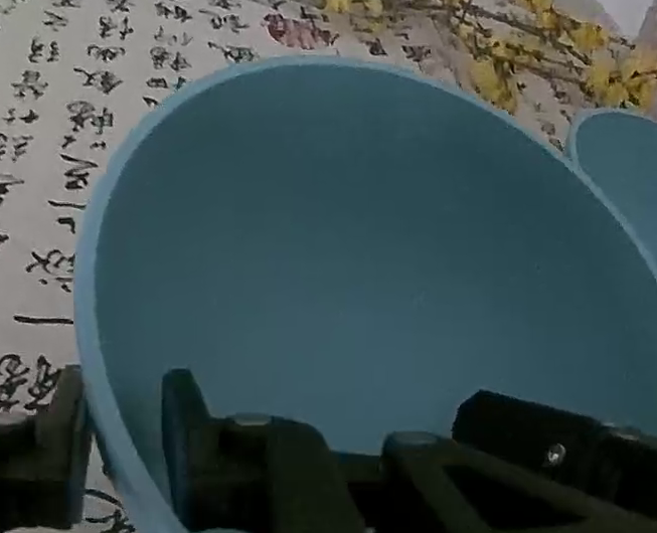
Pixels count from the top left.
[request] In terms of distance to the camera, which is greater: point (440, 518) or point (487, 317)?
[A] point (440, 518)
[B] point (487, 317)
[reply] [B] point (487, 317)
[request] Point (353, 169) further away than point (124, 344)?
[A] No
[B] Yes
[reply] [B] Yes
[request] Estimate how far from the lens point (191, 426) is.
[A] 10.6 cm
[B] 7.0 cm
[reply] [A] 10.6 cm
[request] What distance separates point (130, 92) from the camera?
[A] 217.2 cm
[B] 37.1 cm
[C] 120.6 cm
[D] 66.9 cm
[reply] [B] 37.1 cm
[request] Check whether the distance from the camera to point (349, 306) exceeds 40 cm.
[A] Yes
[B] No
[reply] [B] No
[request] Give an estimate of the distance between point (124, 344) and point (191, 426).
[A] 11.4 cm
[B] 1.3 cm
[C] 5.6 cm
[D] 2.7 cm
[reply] [C] 5.6 cm
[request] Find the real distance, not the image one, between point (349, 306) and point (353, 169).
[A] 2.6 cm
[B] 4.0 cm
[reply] [B] 4.0 cm
